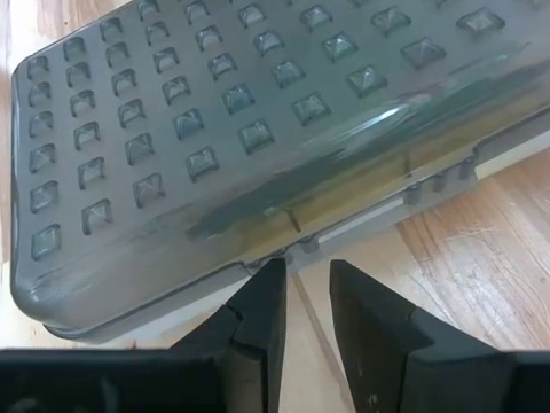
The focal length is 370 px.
Q1. What's the range from the camera to the spot at pixel (138, 213)?
a: 10.1 cm
b: 6.8 cm
c: 15.0 cm
d: 22.2 cm
A1. a

Q2. Can you tell me which is farther away, the spot at pixel (101, 283) or the spot at pixel (105, 17)?
a: the spot at pixel (101, 283)
b: the spot at pixel (105, 17)
A2. b

Q3. Give me the range from the camera to the spot at pixel (254, 250).
a: 5.2 cm
b: 2.5 cm
c: 1.2 cm
d: 10.9 cm
A3. d

Q4. how much further back is the spot at pixel (503, 217) compared to the spot at pixel (265, 209)
a: 7.8 cm
b: 4.4 cm
c: 13.8 cm
d: 24.5 cm
A4. b

Q5. Distance from the spot at pixel (138, 213) to the spot at pixel (101, 283)?
a: 2.1 cm
b: 1.0 cm
c: 4.4 cm
d: 9.1 cm
A5. a

Q6. If I'm looking through this camera, how far away is the spot at pixel (136, 168)?
a: 2.5 cm
b: 22.3 cm
c: 5.2 cm
d: 10.8 cm
A6. d

Q7. Length of the straight line joining the spot at pixel (105, 17) and the spot at pixel (265, 209)?
a: 11.4 cm
b: 19.6 cm
A7. a

